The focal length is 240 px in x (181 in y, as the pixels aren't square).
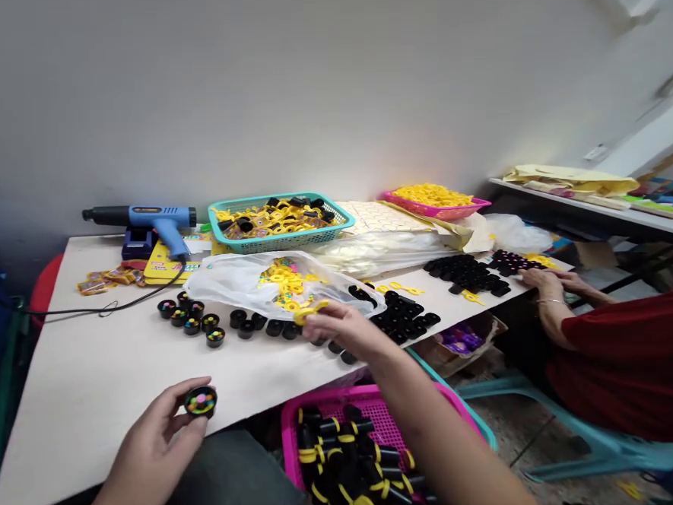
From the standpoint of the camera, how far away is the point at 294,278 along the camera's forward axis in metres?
0.552

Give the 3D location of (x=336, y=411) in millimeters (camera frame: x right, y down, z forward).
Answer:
(-4, 482, 561)

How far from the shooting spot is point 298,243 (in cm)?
60.4

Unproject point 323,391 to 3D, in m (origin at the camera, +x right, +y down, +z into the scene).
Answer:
(-0.028, 0.371, 0.490)

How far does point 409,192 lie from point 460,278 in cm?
46.4

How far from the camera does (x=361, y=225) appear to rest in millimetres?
753

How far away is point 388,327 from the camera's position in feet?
1.746

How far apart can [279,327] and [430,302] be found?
435 millimetres

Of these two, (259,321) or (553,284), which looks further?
(553,284)

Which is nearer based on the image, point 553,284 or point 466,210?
point 553,284

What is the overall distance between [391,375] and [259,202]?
0.643 meters

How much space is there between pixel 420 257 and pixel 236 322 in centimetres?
62.4

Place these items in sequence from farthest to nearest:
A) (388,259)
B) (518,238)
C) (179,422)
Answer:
1. (518,238)
2. (388,259)
3. (179,422)

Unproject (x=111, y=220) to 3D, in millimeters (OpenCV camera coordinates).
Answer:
(-514, -100, 443)

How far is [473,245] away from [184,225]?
3.336 ft

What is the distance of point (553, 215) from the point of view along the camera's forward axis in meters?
1.908

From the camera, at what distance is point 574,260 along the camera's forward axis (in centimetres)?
146.4

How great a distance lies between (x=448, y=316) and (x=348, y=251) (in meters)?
0.318

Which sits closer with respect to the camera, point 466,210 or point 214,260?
point 214,260

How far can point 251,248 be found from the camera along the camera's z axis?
54.3cm

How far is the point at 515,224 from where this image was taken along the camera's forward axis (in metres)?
1.176

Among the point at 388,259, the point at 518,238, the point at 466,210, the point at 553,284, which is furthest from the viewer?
the point at 518,238

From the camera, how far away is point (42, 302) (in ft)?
1.095
